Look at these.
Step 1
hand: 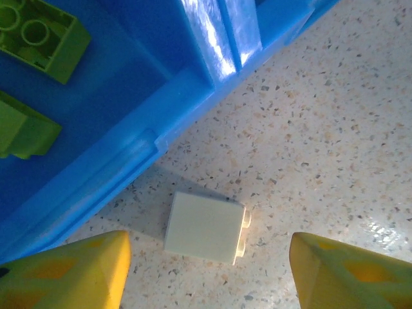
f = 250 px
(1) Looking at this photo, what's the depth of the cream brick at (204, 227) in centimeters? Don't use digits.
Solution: Thirteen centimetres
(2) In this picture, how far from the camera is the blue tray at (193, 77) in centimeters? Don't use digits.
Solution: Nine centimetres
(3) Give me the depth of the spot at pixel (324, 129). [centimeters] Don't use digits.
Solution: Fifteen centimetres
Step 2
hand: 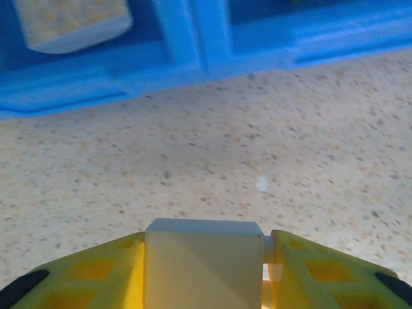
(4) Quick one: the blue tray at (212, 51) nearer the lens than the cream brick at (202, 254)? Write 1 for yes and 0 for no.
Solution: 0
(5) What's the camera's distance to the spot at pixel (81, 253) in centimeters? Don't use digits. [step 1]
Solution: Seven centimetres
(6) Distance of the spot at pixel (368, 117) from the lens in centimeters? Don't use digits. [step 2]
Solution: Sixteen centimetres
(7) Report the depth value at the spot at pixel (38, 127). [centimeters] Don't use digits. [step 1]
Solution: Twelve centimetres
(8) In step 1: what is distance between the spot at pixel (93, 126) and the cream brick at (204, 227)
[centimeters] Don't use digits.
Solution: Eight centimetres
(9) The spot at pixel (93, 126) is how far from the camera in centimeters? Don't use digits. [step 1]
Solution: Fourteen centimetres
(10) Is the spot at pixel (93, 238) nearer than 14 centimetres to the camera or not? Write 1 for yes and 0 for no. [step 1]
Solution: 1
